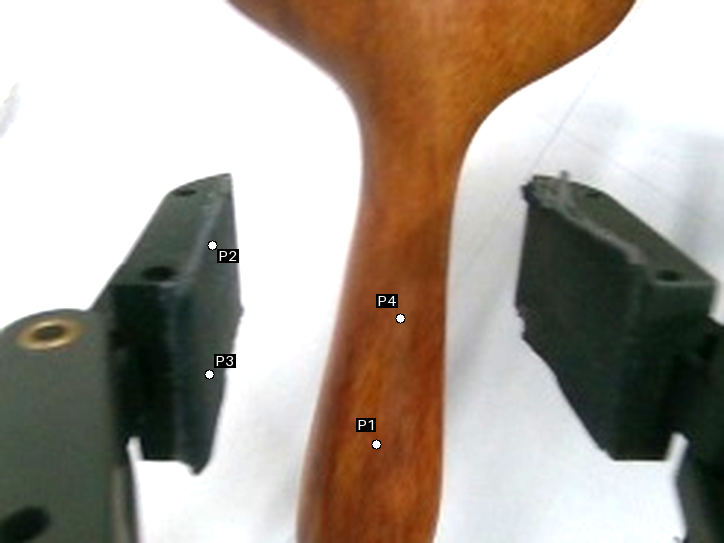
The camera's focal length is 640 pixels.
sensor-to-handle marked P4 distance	117 millimetres
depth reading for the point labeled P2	97 millimetres
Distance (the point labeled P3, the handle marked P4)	39 millimetres
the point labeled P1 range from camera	118 millimetres
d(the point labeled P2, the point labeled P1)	49 millimetres
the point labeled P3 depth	93 millimetres
